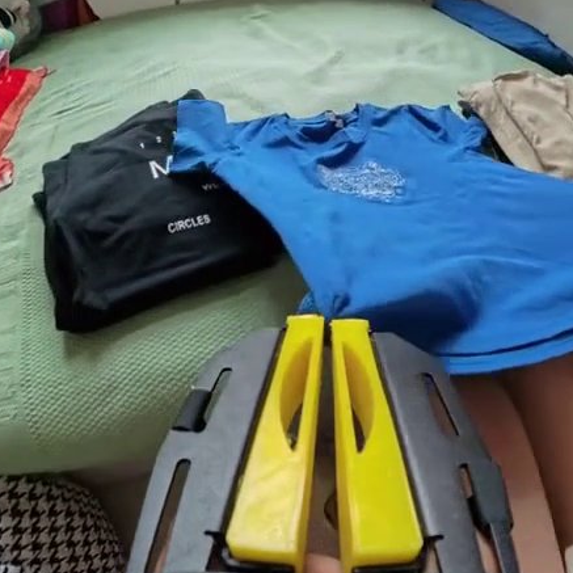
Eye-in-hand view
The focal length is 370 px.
Is pixel (168, 126) less than 30 cm out from the lens? (yes/no)
Answer:
no
Tell me the distance from the viewpoint to pixel (186, 110).
Answer:
55.8 cm
Which one is more distant from the lens: pixel (282, 47) or pixel (192, 344)?
Answer:
pixel (282, 47)
Tell me if pixel (75, 160) is farther away than pixel (417, 20). (yes/no)
Answer:
no
